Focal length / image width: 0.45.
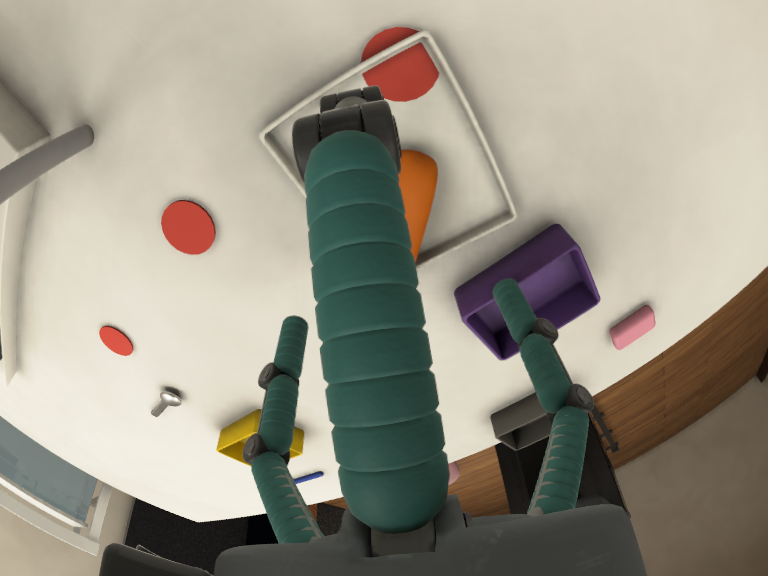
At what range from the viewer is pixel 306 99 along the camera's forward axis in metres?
0.148

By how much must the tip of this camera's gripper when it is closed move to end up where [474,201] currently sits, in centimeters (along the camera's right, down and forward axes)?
(5.1, -3.4, 2.2)

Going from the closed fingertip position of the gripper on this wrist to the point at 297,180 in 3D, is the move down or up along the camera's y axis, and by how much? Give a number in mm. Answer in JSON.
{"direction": "up", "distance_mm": 40}

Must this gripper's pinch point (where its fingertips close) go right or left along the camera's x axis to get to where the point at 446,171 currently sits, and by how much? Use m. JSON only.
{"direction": "right", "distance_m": 0.033}

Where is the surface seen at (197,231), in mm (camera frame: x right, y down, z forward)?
(-119, -36, 198)

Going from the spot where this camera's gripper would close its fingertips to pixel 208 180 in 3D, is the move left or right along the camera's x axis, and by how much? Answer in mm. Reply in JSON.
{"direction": "left", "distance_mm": 107}

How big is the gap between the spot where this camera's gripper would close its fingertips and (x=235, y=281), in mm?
120

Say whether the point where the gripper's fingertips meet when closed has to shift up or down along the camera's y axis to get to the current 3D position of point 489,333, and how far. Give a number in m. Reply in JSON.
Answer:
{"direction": "down", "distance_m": 0.052}

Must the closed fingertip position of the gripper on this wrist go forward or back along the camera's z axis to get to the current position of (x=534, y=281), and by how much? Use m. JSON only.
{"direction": "forward", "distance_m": 0.062}

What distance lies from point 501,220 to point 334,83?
123mm

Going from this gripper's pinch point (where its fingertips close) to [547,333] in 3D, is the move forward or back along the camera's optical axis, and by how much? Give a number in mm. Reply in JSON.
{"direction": "back", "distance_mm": 21}

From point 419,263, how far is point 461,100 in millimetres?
100

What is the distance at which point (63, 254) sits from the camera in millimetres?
200

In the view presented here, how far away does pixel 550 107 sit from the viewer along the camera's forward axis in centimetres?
16.3

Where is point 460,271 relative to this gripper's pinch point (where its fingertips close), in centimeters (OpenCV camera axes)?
(5.0, 0.6, 5.7)

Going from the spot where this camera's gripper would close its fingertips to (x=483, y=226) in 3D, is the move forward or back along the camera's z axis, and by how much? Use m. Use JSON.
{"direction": "forward", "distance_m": 0.029}

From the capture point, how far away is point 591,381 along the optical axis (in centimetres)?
33.8

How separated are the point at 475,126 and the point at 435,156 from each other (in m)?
0.029

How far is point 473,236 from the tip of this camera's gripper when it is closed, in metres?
0.060

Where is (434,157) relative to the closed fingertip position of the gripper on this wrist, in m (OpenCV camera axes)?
(0.025, -0.054, 0.004)
